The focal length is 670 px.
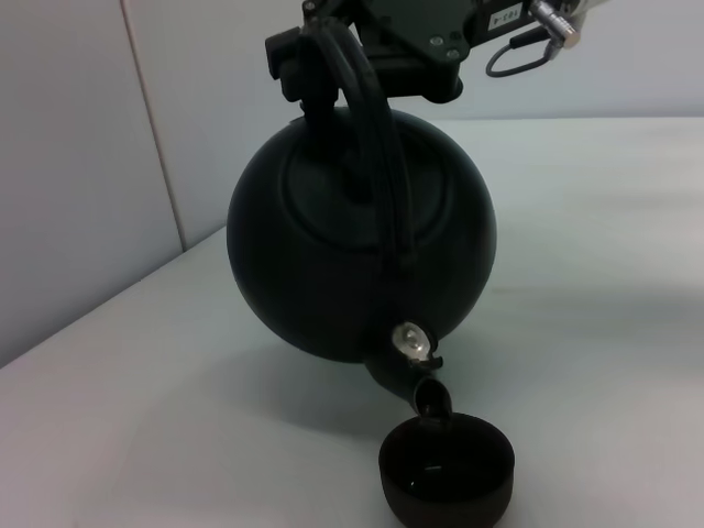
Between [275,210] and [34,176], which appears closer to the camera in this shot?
[275,210]

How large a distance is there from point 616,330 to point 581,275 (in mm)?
68

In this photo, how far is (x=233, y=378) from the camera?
37.5cm

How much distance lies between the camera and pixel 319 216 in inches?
10.71

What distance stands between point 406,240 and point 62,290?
1.000ft

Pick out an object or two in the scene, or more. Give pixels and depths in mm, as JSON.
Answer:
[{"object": "teapot", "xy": [358, 248], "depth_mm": 265}, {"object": "arched black handle", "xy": [362, 105], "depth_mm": 232}, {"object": "teacup", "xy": [446, 472], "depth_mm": 281}, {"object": "grey wall", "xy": [77, 155], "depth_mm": 461}]

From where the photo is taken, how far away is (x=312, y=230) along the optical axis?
0.27 m

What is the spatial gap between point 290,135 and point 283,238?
4.9 centimetres

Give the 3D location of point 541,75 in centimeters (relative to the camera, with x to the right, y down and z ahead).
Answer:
(22.3, -21.6, 76.3)

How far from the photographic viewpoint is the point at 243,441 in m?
0.32

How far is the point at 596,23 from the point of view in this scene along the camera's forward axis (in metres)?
0.71

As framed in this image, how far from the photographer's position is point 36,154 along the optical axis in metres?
0.43

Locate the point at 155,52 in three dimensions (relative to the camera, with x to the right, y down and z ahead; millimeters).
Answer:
(-143, -162, 510)

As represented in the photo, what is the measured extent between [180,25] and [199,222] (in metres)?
0.16

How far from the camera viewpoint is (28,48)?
16.51 inches

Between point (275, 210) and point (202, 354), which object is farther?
point (202, 354)

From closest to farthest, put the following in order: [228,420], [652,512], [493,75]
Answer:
1. [652,512]
2. [228,420]
3. [493,75]

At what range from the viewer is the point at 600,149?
65.3cm
